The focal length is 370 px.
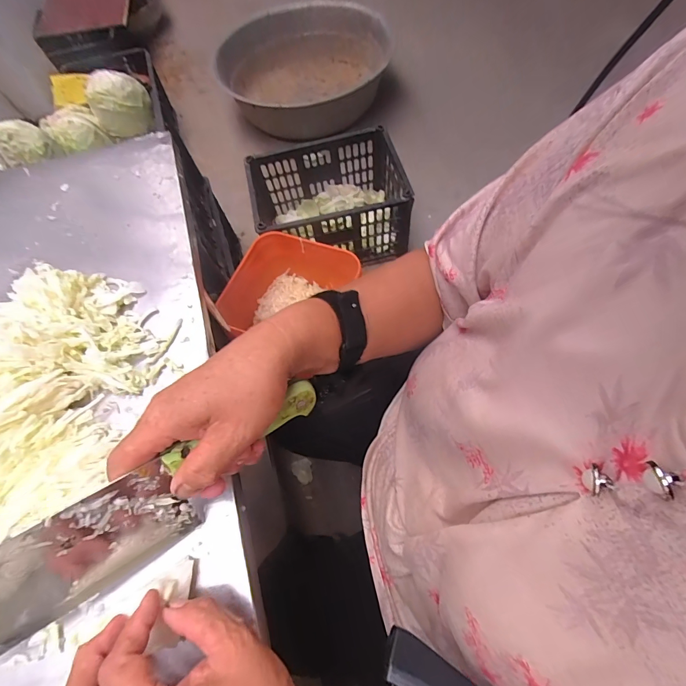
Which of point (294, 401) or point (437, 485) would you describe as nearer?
point (294, 401)

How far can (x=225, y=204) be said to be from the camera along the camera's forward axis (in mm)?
1665

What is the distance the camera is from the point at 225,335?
85.6 cm

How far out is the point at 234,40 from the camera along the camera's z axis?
5.125 ft

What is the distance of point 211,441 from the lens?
0.727ft

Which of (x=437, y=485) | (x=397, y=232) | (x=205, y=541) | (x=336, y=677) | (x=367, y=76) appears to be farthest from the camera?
(x=367, y=76)

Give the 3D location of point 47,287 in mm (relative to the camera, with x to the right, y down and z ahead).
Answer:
(-284, -53, 352)

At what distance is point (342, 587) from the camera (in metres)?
0.838

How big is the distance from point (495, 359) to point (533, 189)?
119 mm

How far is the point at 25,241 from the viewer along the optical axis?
0.414m

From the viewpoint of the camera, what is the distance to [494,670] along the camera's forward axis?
23.8 centimetres

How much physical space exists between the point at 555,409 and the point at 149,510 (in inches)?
10.17

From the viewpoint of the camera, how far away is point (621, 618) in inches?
6.38

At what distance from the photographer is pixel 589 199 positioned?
0.205 m

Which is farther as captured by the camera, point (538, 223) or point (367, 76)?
point (367, 76)

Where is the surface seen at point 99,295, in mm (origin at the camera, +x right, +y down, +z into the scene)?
(-243, -47, 365)

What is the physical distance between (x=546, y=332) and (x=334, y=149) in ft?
4.040

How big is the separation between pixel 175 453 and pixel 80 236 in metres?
0.335

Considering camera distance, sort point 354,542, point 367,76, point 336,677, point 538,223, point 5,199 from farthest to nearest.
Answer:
point 367,76, point 354,542, point 336,677, point 5,199, point 538,223

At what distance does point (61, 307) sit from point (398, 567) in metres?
0.429

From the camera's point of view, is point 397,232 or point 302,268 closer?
point 302,268

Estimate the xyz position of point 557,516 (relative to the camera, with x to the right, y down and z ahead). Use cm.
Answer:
(10.8, 8.7, 18.3)

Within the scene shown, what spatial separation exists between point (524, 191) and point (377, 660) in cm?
88.5
